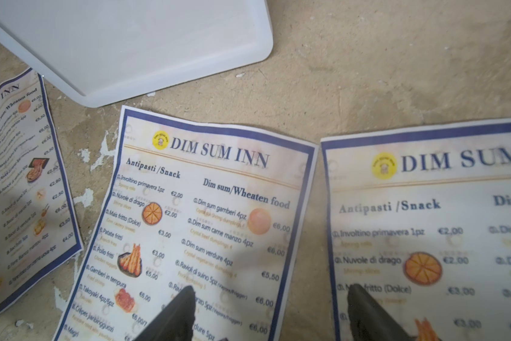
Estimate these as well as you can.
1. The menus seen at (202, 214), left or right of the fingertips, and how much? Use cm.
That's 4.4 cm left.
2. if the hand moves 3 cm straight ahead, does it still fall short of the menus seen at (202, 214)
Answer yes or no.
yes
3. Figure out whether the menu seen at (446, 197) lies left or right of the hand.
For the menu seen at (446, 197), it's right.
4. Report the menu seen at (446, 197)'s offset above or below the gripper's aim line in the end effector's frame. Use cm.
It's 3.6 cm up in the gripper's frame.
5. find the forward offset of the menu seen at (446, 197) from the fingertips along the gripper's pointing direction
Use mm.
Roughly 25 mm ahead of the tips.
